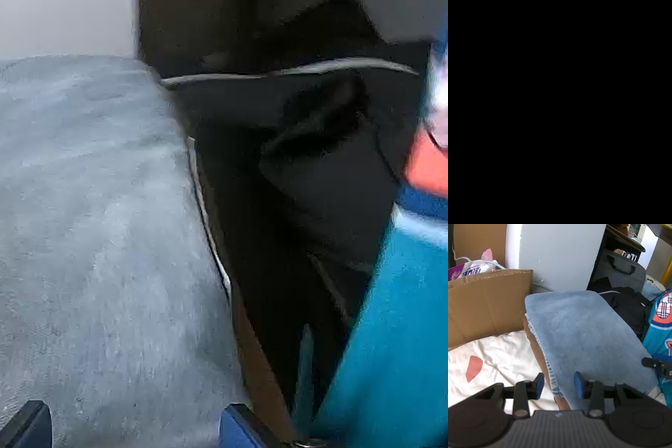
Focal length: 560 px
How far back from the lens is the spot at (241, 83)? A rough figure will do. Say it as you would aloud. Forty-two centimetres
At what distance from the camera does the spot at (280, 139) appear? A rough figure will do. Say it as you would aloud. Thirty-nine centimetres
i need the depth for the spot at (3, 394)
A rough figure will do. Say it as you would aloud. Sixteen centimetres
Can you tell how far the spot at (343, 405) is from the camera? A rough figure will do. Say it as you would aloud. Twenty-four centimetres
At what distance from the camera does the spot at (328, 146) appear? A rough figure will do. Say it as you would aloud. Thirty-nine centimetres
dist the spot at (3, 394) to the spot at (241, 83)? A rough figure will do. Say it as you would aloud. Thirty-one centimetres
